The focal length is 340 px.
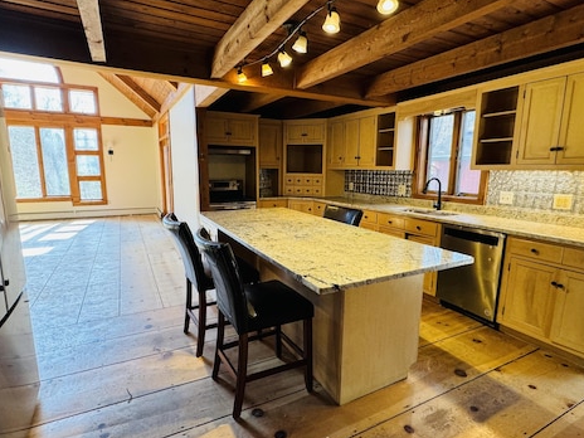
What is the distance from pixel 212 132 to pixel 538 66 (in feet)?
12.7

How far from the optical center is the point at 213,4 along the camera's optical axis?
2.17 m

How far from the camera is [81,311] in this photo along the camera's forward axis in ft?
10.3

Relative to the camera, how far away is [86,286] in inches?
148

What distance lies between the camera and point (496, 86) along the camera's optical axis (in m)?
2.98

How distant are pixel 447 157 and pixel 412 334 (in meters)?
2.46

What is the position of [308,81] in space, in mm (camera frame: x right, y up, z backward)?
(170, 1334, -3284)

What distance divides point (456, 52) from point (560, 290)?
6.72ft

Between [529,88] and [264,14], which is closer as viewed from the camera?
[264,14]

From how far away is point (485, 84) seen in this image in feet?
10.0

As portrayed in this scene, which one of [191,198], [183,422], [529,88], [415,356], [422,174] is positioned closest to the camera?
[183,422]

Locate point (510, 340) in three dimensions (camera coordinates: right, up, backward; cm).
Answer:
(175, -98, -266)

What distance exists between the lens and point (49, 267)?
14.5ft

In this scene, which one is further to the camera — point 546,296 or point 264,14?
point 546,296

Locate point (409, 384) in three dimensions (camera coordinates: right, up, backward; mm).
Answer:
(749, -1052, -2107)

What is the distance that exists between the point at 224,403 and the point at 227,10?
247 centimetres

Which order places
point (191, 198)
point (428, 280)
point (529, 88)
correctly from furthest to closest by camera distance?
point (191, 198), point (428, 280), point (529, 88)

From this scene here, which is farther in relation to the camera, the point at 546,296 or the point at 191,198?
the point at 191,198

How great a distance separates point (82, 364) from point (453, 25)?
321cm

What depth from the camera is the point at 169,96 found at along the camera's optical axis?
242 inches

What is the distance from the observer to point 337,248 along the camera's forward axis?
2.00 meters

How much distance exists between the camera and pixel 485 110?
10.3 ft

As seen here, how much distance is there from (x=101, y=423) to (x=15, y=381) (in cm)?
48
